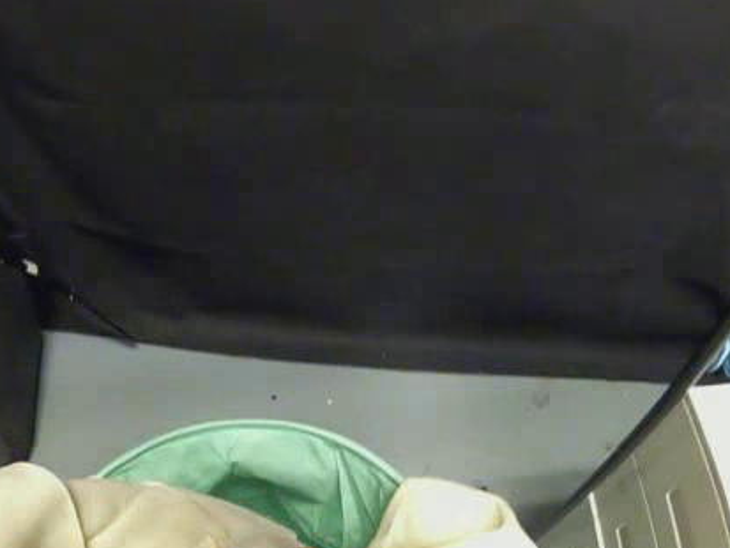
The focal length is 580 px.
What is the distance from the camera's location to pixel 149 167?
92.6 centimetres

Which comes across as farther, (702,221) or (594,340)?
(594,340)

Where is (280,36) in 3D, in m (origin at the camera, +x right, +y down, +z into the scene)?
(-0.109, -0.393, 0.742)

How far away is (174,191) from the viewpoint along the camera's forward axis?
0.971m

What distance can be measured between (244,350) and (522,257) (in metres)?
0.702

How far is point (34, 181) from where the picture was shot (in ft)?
3.040

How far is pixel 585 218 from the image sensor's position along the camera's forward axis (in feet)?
3.225

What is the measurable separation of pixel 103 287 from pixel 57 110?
53.2 cm

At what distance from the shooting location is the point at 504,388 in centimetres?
139.9

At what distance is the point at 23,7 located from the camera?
65.8cm

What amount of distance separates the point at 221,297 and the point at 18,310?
0.499 metres

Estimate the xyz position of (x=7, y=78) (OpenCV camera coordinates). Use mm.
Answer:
(-581, -391, 753)

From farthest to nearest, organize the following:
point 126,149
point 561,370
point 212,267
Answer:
point 561,370 → point 212,267 → point 126,149

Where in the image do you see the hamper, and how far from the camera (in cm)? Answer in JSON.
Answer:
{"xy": [267, 472], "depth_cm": 61.0}

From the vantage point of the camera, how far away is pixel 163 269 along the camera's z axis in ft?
3.701

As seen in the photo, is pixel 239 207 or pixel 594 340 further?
pixel 594 340

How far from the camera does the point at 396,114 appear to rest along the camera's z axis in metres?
0.843

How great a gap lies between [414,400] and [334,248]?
52.1 cm
